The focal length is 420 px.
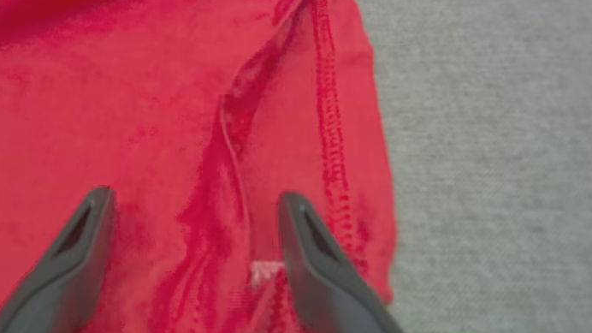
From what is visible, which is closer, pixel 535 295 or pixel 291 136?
pixel 535 295

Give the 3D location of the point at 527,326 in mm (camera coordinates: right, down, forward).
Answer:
(47, 33, 97)

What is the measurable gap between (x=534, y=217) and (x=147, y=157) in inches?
3.87

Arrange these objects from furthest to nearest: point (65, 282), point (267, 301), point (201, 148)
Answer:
point (201, 148) > point (267, 301) > point (65, 282)

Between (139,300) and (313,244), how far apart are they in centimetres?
4.1

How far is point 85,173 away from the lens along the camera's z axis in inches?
4.24

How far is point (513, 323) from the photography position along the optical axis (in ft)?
0.320

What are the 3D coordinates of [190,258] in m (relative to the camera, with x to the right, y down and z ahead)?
(-0.025, 0.022, 0.098)

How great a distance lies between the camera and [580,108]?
13.5cm

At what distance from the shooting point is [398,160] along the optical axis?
0.120 meters

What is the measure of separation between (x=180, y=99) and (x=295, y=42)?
4.5cm

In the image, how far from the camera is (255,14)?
15.1cm

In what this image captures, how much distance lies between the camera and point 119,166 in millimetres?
110

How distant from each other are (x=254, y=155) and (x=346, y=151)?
0.98 inches

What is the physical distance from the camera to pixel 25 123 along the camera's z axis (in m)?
0.114

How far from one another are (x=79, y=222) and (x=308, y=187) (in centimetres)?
5.8

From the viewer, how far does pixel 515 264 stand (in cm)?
10.5

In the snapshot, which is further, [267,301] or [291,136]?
[291,136]

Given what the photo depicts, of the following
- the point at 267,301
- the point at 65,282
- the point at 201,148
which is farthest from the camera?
the point at 201,148

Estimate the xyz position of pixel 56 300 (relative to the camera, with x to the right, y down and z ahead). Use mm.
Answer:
(-42, 24, 67)

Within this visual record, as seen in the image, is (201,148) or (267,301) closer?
(267,301)

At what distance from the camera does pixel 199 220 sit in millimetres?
104
